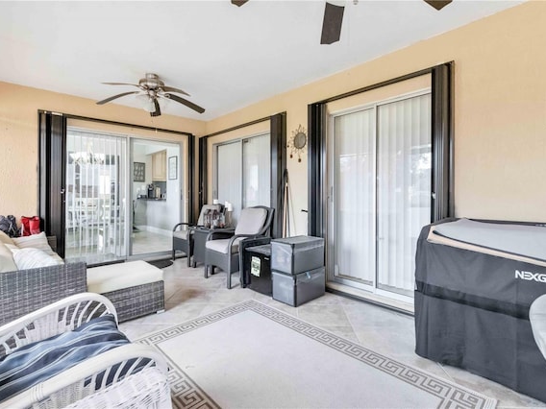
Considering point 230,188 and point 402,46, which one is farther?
point 230,188

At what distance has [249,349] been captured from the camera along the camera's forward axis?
6.88 ft

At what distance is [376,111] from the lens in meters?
3.11

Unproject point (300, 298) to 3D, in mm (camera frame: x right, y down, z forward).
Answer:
(286, 978, 2966)

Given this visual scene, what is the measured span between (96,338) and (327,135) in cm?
303

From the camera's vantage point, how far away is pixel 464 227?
1.86 meters

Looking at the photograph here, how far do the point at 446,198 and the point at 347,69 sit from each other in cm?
182

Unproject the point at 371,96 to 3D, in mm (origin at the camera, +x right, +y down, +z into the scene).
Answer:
(1065, -1169, 3073)

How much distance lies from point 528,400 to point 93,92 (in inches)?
211

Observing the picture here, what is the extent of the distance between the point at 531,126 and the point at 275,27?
7.01ft

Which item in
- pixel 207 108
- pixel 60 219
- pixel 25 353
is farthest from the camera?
pixel 207 108

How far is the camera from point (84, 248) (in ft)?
14.6

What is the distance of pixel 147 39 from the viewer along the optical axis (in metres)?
2.62

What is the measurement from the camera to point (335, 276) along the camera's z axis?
3534 millimetres

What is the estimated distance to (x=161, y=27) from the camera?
2.44 m

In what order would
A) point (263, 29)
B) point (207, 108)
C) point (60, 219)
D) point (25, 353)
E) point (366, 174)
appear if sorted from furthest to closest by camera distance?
point (207, 108), point (60, 219), point (366, 174), point (263, 29), point (25, 353)

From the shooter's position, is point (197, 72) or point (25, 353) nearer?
point (25, 353)

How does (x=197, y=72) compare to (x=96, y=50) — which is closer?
(x=96, y=50)

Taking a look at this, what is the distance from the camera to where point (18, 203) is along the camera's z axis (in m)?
3.72

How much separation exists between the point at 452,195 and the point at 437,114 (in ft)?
2.35

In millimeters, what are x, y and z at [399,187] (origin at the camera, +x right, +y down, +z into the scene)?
(1319, -175, 2964)

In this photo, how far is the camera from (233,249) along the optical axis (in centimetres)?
361

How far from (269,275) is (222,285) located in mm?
737
